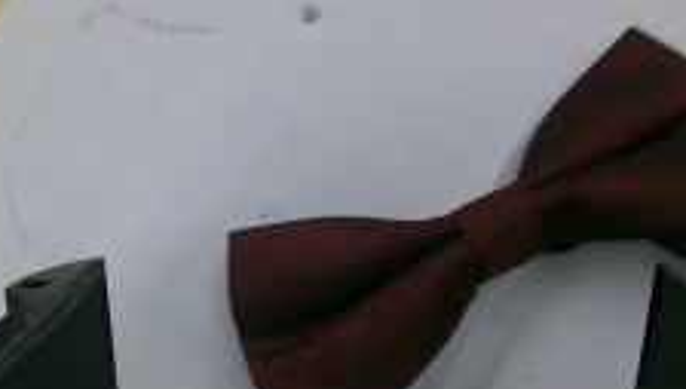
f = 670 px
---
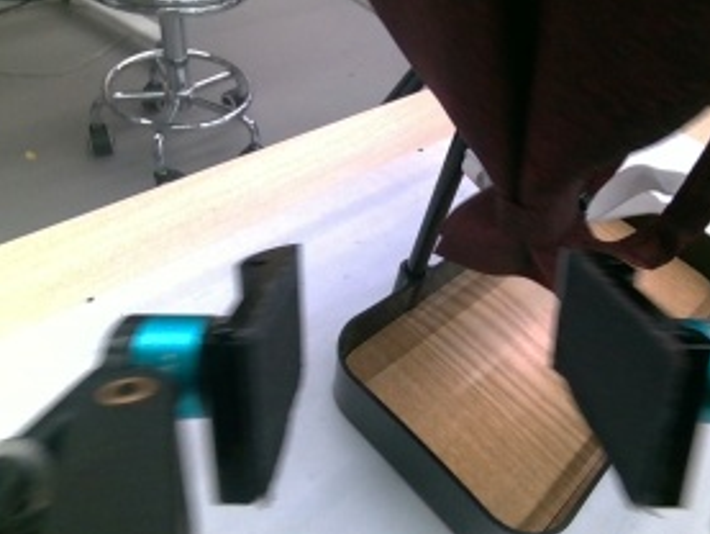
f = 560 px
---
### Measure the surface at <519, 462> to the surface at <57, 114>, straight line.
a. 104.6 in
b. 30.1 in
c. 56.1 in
c

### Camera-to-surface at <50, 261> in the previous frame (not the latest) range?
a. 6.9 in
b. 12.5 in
a

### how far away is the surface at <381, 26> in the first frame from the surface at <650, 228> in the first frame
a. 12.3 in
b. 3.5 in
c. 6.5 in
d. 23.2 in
b

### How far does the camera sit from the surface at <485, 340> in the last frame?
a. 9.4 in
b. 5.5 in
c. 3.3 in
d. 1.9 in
a

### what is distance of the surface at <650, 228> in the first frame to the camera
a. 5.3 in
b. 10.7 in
a

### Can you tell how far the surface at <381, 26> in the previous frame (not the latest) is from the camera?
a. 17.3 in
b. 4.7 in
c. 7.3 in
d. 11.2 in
c

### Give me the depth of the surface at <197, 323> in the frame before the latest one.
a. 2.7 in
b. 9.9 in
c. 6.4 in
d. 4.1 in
c

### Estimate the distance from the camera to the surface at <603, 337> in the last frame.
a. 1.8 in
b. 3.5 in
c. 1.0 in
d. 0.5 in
b

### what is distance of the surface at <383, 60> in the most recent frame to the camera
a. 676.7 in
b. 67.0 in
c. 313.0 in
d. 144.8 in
b

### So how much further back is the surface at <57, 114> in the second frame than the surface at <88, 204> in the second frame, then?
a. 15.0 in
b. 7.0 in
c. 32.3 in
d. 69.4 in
b

